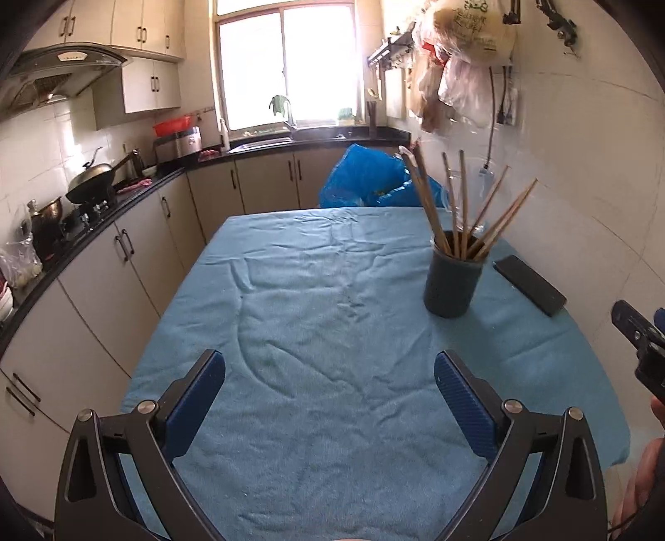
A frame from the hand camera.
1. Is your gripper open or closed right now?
My gripper is open.
2. Say whether point (400, 95) is located less than 630 millimetres from the camera that shot this. Write 1 for yes and 0 for no.
0
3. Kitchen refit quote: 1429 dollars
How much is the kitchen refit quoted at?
The kitchen refit is quoted at 1429 dollars.
4. If you measured from the camera, would the blue-clothed bench at (316, 333) or point (491, 155) be closer? Answer in a sentence.
Between point (491, 155) and the blue-clothed bench at (316, 333), the nearer to the camera turns out to be the blue-clothed bench at (316, 333).
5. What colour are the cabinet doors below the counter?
The cabinet doors are off-white.
6. Need the closer of the dark round holder at (453, 279) and the black phone at (530, 285) to the camera. Answer in a sentence.
Of the dark round holder at (453, 279) and the black phone at (530, 285), nearest the camera position is the dark round holder.
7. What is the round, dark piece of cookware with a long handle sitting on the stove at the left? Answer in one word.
Wok
